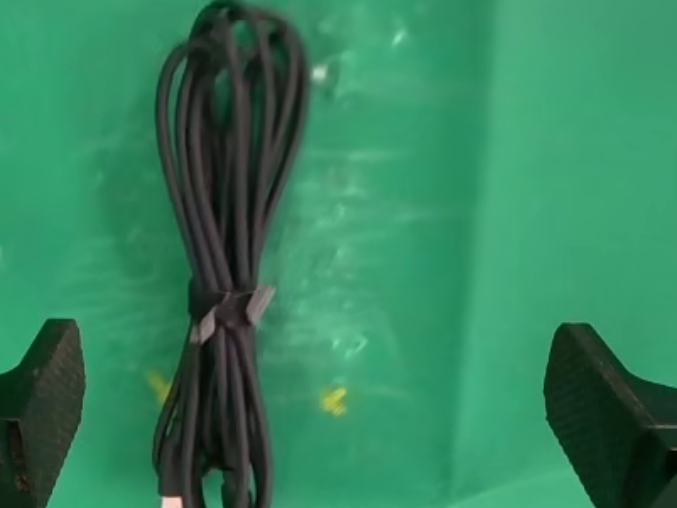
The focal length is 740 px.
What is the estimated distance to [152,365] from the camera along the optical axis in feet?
0.870

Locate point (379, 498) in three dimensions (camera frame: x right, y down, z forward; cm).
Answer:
(1.5, 9.4, 27.7)

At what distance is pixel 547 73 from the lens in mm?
247

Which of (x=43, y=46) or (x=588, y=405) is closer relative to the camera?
(x=588, y=405)

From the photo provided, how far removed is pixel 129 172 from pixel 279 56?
65mm

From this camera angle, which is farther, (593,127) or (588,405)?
(593,127)

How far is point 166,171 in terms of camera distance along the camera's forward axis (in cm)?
24.4

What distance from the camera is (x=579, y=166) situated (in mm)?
253

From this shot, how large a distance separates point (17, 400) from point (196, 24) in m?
0.156

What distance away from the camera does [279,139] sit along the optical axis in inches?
9.56

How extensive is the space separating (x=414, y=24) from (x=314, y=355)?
0.384ft

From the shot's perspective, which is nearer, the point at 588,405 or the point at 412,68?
the point at 588,405

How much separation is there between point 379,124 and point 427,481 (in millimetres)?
133

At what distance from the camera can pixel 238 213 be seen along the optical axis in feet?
0.804

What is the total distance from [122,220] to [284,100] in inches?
2.78

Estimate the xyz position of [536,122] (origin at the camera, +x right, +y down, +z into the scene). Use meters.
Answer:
(0.064, -0.043, 0.250)

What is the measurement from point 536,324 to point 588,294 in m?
0.020

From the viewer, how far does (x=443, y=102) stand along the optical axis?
0.248m

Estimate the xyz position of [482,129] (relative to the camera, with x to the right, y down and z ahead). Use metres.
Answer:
(0.046, -0.041, 0.250)

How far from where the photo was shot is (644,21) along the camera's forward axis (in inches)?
9.61

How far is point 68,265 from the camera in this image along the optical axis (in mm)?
257
